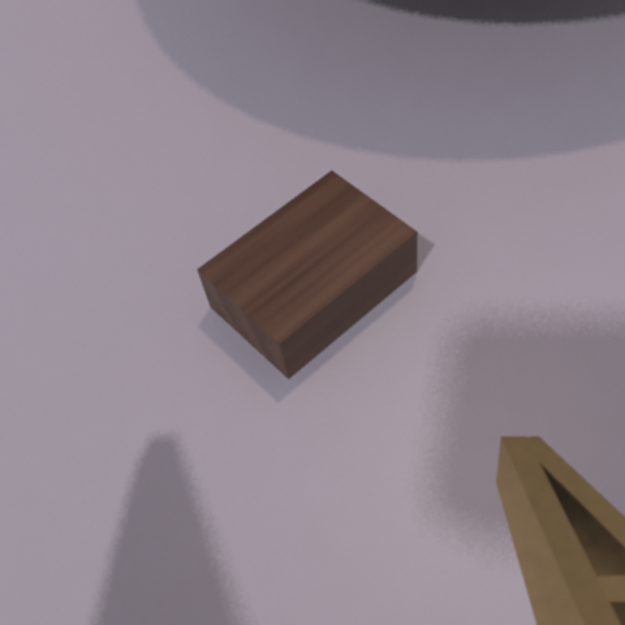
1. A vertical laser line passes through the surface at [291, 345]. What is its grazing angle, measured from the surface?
0 deg
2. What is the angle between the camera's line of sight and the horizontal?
55 deg
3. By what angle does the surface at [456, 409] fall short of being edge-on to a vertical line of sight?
90 deg
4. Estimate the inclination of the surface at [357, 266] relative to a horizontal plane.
0 deg
